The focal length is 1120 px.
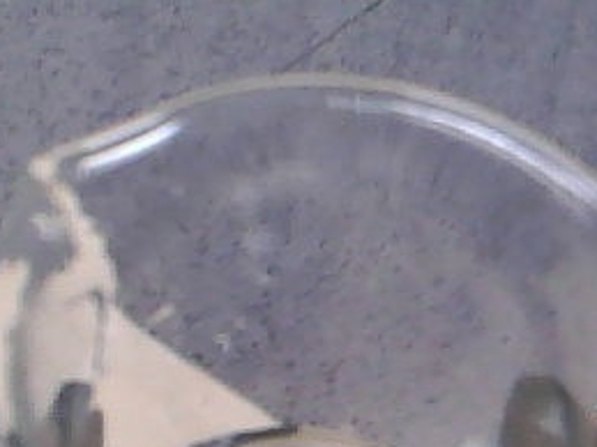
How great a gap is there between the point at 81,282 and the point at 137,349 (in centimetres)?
1.1

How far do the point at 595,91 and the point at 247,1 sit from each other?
14.7 centimetres

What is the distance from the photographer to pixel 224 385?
0.370ft

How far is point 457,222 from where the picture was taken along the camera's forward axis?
101 mm

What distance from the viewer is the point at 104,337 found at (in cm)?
10.3

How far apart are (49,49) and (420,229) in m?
0.34

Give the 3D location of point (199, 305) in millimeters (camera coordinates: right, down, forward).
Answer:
(-9, 8, 107)

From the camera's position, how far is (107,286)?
0.334 feet

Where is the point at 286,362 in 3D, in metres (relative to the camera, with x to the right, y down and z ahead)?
(-0.001, 0.013, 0.110)

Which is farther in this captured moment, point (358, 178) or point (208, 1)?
point (208, 1)

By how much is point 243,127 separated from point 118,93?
1.026 ft

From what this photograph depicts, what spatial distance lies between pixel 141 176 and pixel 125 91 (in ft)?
1.03

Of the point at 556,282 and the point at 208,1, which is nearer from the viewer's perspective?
the point at 556,282

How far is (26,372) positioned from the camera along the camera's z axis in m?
0.09

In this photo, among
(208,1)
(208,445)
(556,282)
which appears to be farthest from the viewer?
(208,1)

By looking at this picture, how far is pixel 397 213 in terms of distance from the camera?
4.04 inches

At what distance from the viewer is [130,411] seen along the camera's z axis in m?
0.11

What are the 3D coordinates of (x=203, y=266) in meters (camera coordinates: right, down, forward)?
(-0.009, 0.004, 0.106)

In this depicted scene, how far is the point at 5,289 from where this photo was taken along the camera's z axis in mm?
90

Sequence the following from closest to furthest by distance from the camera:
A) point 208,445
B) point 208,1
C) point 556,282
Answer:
point 556,282 → point 208,445 → point 208,1

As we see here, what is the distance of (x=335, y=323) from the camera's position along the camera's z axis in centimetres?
10.8
